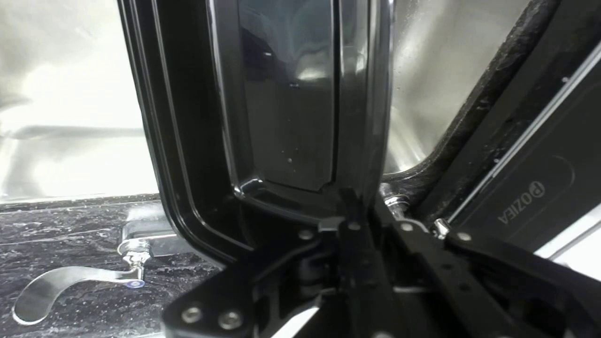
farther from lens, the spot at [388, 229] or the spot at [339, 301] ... the spot at [388, 229]
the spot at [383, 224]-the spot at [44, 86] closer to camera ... the spot at [383, 224]
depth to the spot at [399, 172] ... 48.4 centimetres
